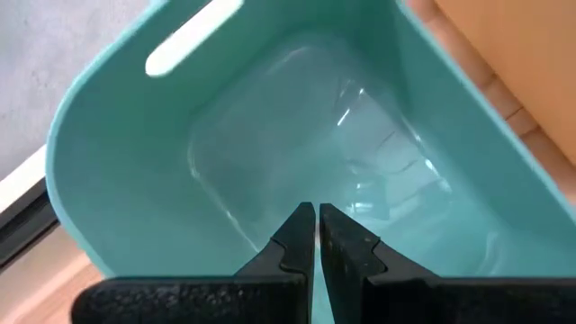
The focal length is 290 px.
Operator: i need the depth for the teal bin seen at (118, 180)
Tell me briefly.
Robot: The estimated depth of the teal bin seen at (118, 180) from the camera is 4.6 inches.
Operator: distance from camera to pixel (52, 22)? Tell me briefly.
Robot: The distance between the lens and pixel (52, 22) is 27.1 inches.
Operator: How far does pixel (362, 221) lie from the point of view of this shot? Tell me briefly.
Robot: Pixel (362, 221) sits 6.6 inches from the camera.
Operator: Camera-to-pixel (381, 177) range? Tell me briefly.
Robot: The depth of pixel (381, 177) is 6.5 inches.
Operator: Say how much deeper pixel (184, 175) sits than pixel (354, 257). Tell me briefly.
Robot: Subtracting the depth of pixel (354, 257) from that of pixel (184, 175) gives 3.6 inches.
